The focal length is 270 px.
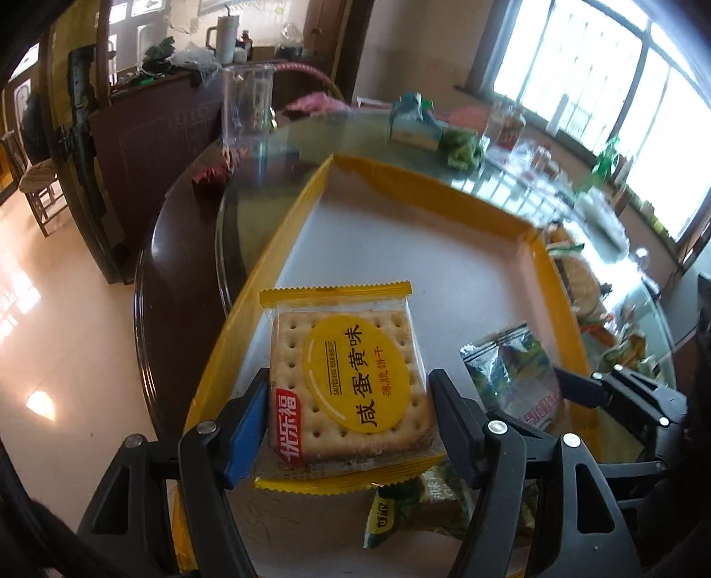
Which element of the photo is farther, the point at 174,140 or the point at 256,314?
the point at 174,140

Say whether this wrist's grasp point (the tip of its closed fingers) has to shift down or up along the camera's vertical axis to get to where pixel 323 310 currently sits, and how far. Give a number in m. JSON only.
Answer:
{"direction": "up", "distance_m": 0.030}

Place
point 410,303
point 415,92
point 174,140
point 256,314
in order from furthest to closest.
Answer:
point 415,92 → point 174,140 → point 410,303 → point 256,314

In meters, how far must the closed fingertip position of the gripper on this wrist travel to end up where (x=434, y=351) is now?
0.067

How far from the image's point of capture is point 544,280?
21.3 cm

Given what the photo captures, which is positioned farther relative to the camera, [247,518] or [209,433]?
[247,518]

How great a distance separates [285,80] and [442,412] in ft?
5.029

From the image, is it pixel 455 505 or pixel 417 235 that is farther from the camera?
pixel 417 235

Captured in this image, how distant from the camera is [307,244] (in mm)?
198

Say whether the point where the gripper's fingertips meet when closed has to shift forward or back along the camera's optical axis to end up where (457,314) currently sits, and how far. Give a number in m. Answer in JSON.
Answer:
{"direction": "forward", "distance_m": 0.062}

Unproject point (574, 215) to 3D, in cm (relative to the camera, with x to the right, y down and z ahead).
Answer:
(52.5, -19.9, 46.4)

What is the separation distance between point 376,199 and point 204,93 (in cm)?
111.3

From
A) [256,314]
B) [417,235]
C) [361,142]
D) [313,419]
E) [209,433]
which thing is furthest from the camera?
[361,142]

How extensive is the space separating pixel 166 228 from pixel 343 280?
20.7 cm

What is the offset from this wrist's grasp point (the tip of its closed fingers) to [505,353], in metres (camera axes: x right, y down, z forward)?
(0.086, -0.005, 0.003)

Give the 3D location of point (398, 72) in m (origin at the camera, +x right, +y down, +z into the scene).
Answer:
(0.312, -1.522, 1.340)

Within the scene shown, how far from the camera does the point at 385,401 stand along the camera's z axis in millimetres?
95

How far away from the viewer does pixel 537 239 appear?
0.231 m

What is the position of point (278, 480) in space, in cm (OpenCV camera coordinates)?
(-2.6, 6.4, 8.0)

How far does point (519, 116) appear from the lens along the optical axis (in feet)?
1.964

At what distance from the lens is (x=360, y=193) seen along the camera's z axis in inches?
9.61

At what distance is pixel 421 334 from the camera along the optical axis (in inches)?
6.91

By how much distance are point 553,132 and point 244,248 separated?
1736 millimetres

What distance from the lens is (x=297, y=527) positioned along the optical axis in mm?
94

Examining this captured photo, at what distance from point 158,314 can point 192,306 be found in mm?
31

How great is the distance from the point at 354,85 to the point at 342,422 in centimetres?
195.8

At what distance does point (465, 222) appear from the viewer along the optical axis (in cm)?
25.8
